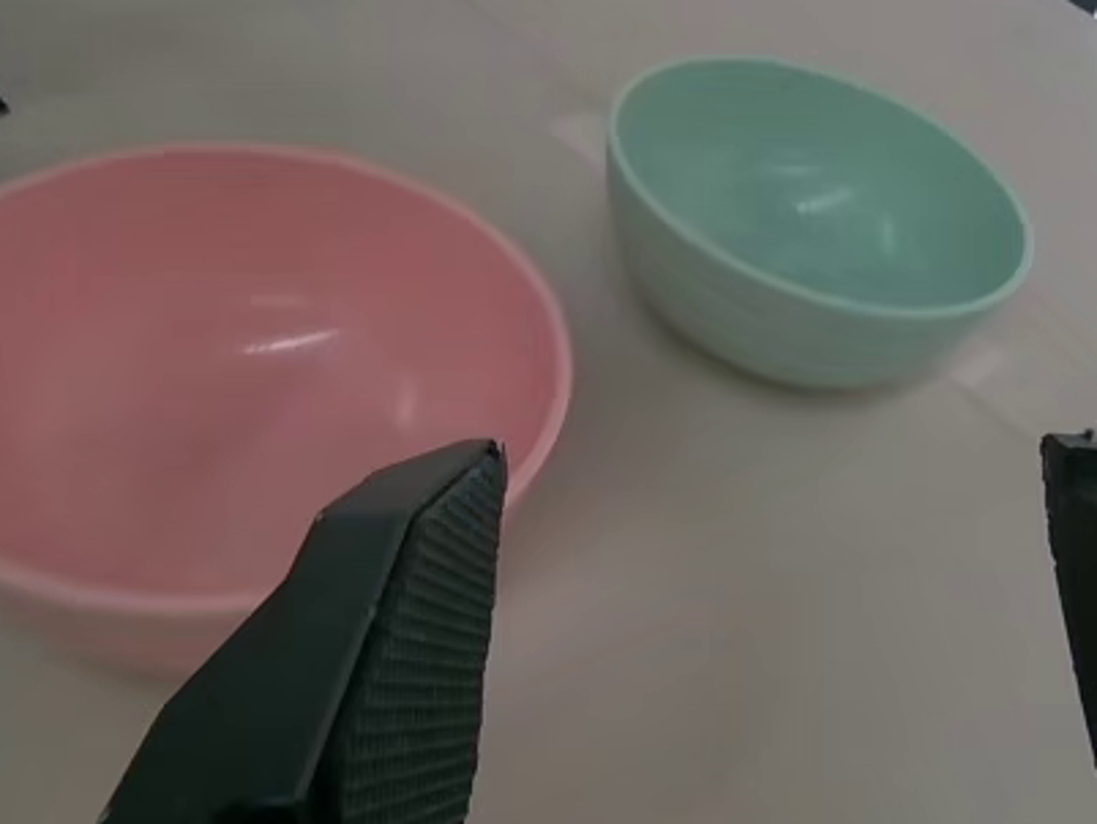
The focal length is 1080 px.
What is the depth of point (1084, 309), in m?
0.409
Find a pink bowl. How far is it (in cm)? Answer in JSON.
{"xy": [107, 383], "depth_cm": 24.7}
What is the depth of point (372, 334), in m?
0.282
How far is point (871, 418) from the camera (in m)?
0.327
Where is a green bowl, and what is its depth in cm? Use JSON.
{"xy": [817, 233], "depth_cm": 37.5}
